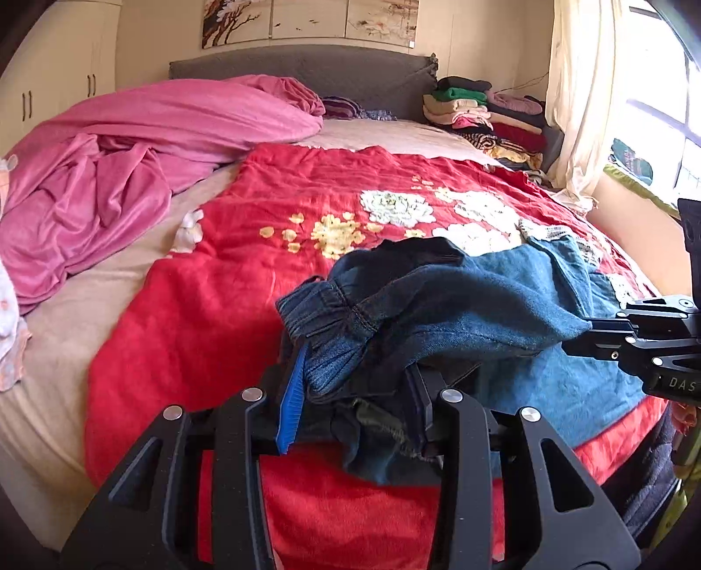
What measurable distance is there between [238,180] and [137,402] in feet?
1.383

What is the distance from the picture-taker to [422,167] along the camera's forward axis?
23.49 inches

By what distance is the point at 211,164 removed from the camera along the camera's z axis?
54.4 centimetres

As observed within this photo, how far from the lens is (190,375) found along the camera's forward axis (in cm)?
15.8

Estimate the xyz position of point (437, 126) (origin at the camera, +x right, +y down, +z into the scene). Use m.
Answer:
(0.655, -1.147, 1.721)

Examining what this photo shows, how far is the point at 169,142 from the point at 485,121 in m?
1.852

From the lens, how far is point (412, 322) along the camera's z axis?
105 mm

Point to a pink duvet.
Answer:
[132, 145]

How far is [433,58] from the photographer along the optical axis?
1.583 m

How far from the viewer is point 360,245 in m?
0.305

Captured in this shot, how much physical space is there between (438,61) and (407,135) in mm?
1295

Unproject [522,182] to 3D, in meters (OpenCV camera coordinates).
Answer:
(0.488, -0.275, 0.612)

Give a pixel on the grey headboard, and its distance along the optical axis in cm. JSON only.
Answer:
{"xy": [307, 70], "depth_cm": 155.7}

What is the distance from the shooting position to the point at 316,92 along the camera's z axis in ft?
5.383

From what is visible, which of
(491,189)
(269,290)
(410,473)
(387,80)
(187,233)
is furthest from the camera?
(387,80)

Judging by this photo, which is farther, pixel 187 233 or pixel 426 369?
pixel 187 233

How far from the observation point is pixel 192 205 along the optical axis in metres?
0.413

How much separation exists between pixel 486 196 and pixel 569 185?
4.406 feet

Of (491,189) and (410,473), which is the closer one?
(410,473)
